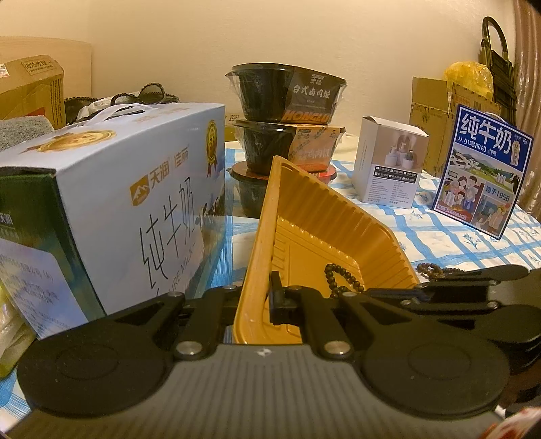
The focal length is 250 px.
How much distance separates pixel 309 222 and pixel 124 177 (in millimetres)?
274

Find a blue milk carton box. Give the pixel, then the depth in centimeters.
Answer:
[118,202], 9.8 centimeters

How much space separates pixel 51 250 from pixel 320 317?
0.10m

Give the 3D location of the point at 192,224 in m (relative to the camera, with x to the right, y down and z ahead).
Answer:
(-0.061, 0.009, 0.215)

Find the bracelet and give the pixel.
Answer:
(342, 276)

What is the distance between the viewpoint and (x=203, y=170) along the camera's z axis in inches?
9.27

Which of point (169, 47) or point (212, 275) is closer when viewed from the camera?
point (212, 275)

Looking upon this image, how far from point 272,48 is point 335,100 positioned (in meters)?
0.90

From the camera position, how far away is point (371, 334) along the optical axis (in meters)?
0.06

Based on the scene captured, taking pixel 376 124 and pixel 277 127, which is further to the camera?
pixel 376 124

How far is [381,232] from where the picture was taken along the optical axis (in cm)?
34.6

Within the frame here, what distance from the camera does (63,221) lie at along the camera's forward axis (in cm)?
6.6

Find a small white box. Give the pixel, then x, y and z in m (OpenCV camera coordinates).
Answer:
(388, 162), at (0.278, -0.115, 0.500)

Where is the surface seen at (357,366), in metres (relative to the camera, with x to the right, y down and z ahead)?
(0.023, 0.037, 0.050)

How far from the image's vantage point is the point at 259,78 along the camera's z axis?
1.078 feet

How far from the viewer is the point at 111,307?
0.302 ft

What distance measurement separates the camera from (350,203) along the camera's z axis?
0.34 metres

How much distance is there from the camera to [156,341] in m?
0.06

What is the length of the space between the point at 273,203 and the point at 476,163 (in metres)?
0.57

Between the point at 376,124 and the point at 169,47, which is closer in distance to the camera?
the point at 376,124

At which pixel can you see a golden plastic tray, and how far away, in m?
(321, 222), 0.344 m

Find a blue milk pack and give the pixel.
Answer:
(483,172)
